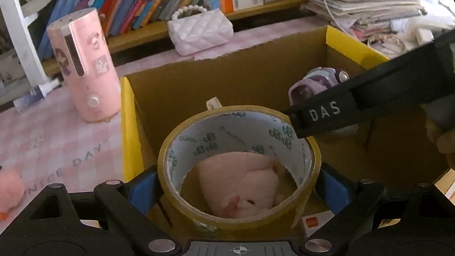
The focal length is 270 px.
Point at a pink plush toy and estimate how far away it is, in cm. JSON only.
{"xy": [239, 183], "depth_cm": 20.4}
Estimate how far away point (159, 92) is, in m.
0.255
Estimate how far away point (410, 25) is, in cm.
47.9
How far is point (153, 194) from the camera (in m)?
0.117
